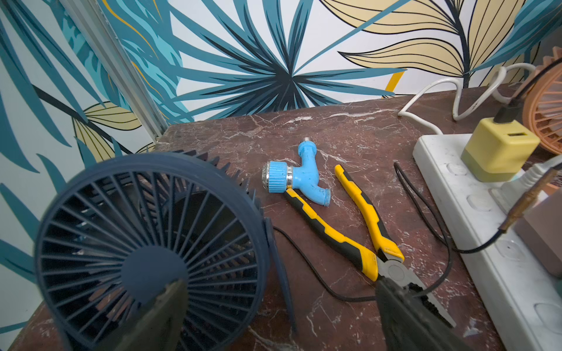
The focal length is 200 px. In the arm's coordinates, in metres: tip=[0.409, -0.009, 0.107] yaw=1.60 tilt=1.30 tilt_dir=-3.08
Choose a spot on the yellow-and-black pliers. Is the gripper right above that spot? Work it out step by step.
Yellow-and-black pliers: pixel (377, 265)
Going straight down, the gripper lands at: (292, 334)
Gap right in the picture ≈ 0.078 m
Gap up in the picture ≈ 0.042 m
Picture right, in the arm's axes = (cos(yaw), sin(yaw)) = (cos(1.60), sin(1.60)) = (-0.029, 1.000)
Picture up, in the arm's axes = (-sin(yaw), cos(yaw)) = (-1.000, -0.029)
Move = gap right · picture right + gap up · picture up = 0.078 · (-0.029, 1.000) + 0.042 · (-1.000, -0.029) = (-0.044, 0.077) m
Goal = tip + move = (0.409, -0.009) + (-0.044, 0.077) = (0.365, 0.068) m
Length of the move = √((-0.044)² + 0.077²) = 0.089 m
Lined up (within 0.02 m)? 0.089 ≥ 0.02, so no
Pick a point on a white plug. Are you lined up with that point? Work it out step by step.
White plug: pixel (506, 194)
Going straight down, the gripper lands at: (292, 334)
Gap right in the picture ≈ 0.203 m
Gap up in the picture ≈ 0.085 m
Picture right, in the arm's axes = (cos(yaw), sin(yaw)) = (cos(1.60), sin(1.60)) = (-0.029, 1.000)
Picture up, in the arm's axes = (-sin(yaw), cos(yaw)) = (-1.000, -0.029)
Move = gap right · picture right + gap up · picture up = 0.203 · (-0.029, 1.000) + 0.085 · (-1.000, -0.029) = (-0.091, 0.201) m
Goal = tip + move = (0.409, -0.009) + (-0.091, 0.201) = (0.318, 0.192) m
Length of the move = √((-0.091)² + 0.201²) = 0.221 m
Lined up (within 0.02 m)? 0.221 ≥ 0.02, so no
